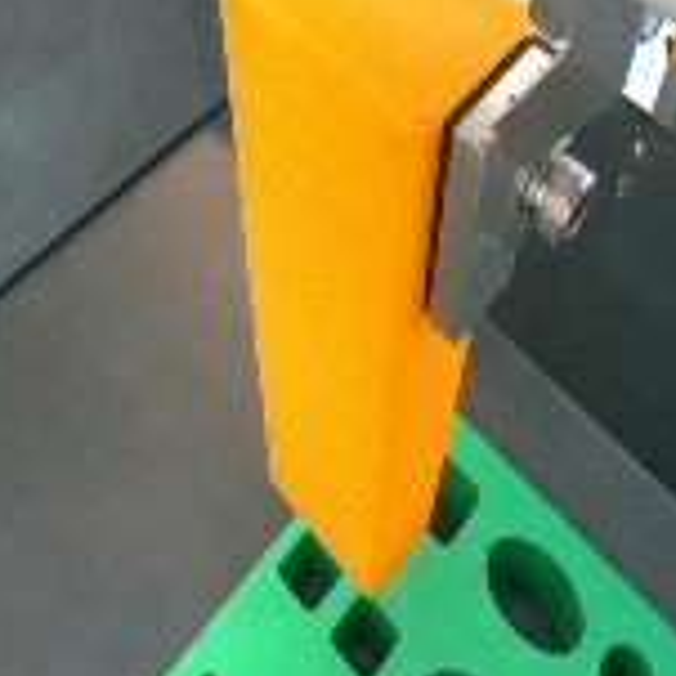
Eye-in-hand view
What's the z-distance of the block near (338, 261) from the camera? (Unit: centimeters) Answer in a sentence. The distance between the lens and the block near (338, 261) is 14.5 centimeters.
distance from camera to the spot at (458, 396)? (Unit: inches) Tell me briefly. The spot at (458, 396) is at a depth of 18.7 inches.
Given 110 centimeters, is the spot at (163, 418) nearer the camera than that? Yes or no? Yes
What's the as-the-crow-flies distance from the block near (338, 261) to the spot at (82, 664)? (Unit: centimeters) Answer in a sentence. In the real scene, the block near (338, 261) and the spot at (82, 664) are separated by 33.0 centimeters, point to point.
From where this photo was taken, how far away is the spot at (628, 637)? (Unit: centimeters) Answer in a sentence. The spot at (628, 637) appears at a camera distance of 35.7 centimeters.
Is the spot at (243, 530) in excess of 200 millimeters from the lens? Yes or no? Yes
